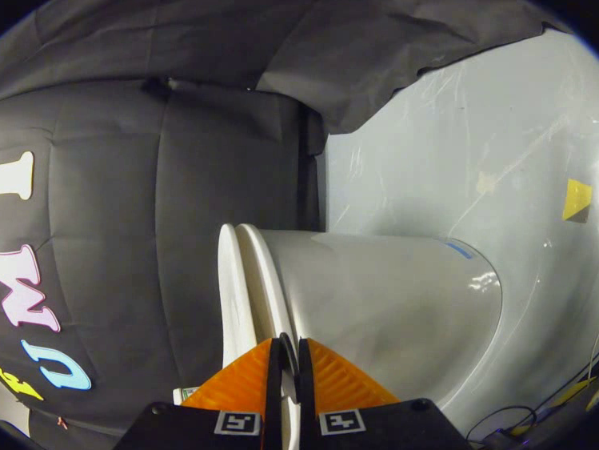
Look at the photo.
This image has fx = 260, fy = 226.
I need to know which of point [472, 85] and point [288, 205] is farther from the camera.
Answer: point [288, 205]
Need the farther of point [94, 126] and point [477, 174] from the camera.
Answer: point [94, 126]
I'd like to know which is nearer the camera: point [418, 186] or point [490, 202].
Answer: point [490, 202]
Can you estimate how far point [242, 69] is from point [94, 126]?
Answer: roughly 446 millimetres
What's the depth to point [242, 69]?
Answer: roughly 597 millimetres
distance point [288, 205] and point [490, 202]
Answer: roughly 543 millimetres
